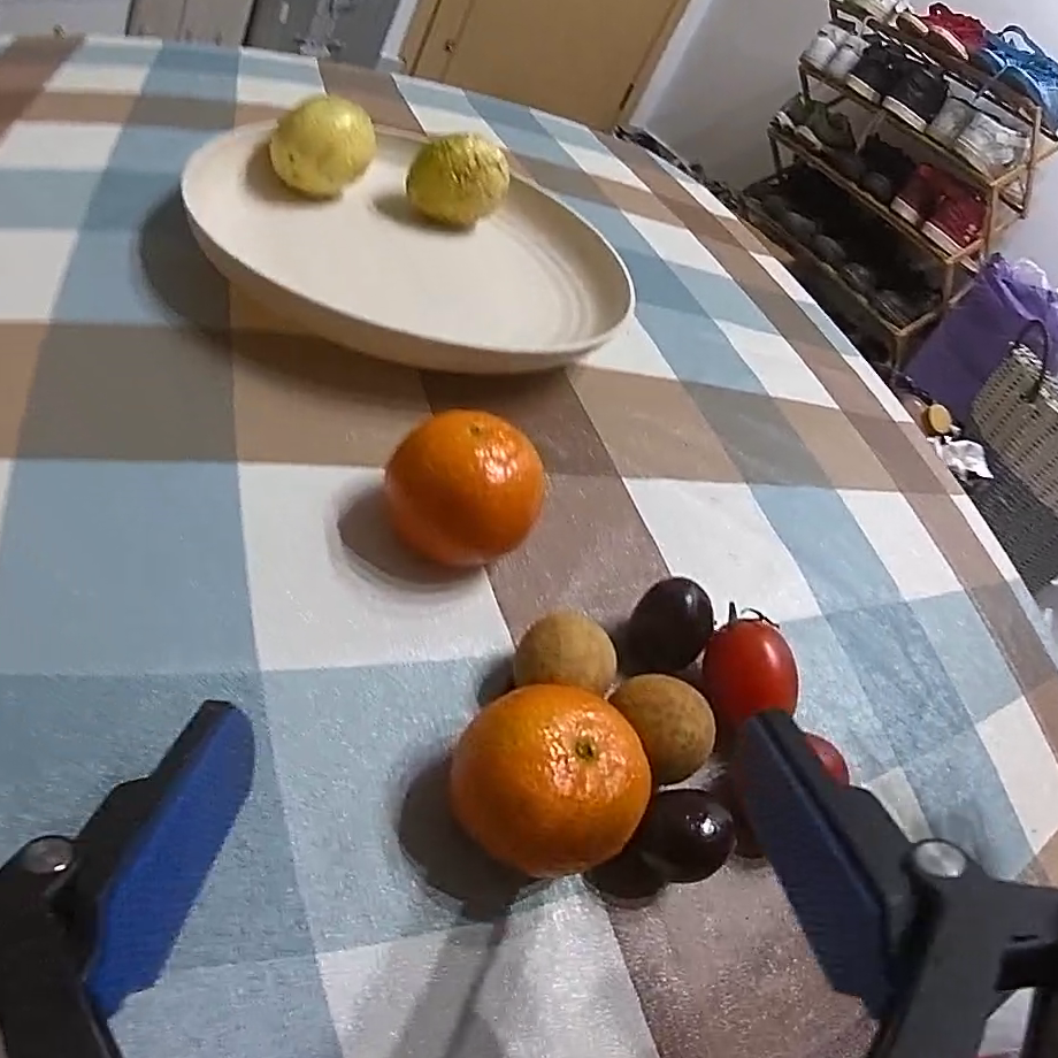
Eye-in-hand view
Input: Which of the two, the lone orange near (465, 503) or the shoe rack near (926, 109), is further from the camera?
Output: The shoe rack.
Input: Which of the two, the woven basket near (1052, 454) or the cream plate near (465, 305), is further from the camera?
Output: The woven basket.
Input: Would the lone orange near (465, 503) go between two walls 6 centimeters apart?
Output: Yes.
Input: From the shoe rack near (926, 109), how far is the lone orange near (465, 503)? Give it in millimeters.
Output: 1776 millimeters.
